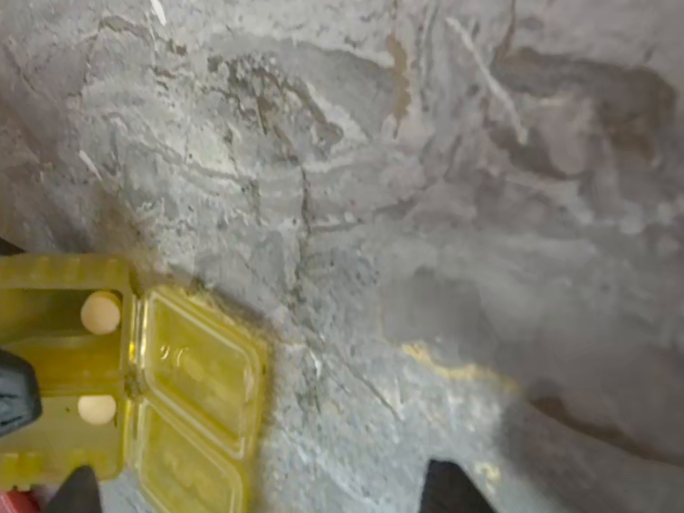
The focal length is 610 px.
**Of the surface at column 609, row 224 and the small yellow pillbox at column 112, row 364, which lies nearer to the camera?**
It's the surface at column 609, row 224.

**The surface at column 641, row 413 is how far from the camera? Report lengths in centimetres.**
The camera is 9.8 centimetres from the surface at column 641, row 413.

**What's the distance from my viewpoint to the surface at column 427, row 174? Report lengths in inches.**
I'd estimate 4.3 inches.

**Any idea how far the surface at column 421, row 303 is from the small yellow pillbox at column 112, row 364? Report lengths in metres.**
About 0.093 metres apart.

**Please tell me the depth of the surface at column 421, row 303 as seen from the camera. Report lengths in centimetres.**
I'd estimate 11.7 centimetres.

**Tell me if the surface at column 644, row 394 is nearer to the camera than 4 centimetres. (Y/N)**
N.

